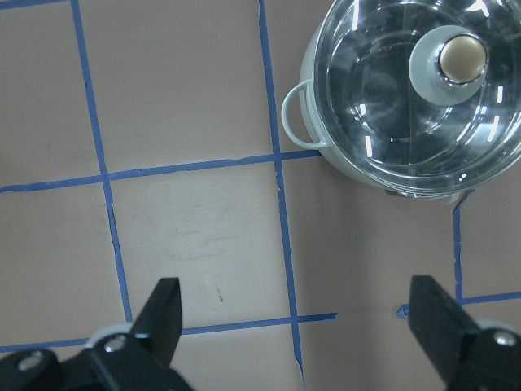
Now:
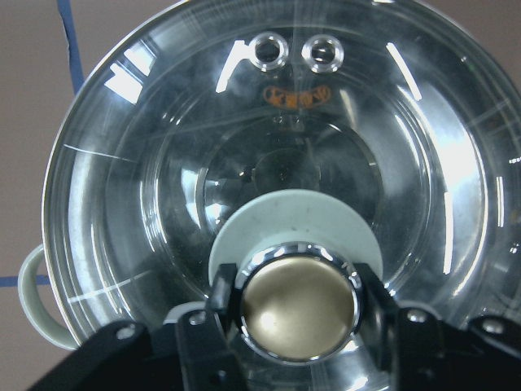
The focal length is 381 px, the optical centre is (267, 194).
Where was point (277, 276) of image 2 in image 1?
[454, 47]
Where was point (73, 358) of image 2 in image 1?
on the gripper
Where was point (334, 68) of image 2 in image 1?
out of view
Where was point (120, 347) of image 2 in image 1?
on the gripper
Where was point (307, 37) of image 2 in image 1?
out of view
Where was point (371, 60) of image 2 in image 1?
out of view
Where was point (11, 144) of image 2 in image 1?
[218, 70]
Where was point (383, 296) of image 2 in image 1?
on the gripper
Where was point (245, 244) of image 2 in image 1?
[428, 51]
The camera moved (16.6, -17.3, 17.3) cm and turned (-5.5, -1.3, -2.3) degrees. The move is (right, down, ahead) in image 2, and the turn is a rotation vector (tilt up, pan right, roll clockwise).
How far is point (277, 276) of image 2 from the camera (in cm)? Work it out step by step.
Match in image 1: (454, 47)
Lens distortion: small
Corrected for the turn = (454, 47) rotated by (5.5, 1.3, 2.3) degrees = (480, 10)
Shift in y = 10 - 276 = -266 px
Pixels from centre = 10 - 194 = -184 px
Depth = (focal length × move down - pixels from centre × move ahead) / shift = (381 × (-17.3) - (-184) × 17.3) / (-266) = (-6591.3 - (-3183.2)) / (-266) = -3408.1 / (-266) = 12.8 cm
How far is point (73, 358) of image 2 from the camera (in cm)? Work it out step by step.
Match in image 1: it moves with the camera, so can't triangulate
Estimated depth ≈ 9.3 cm
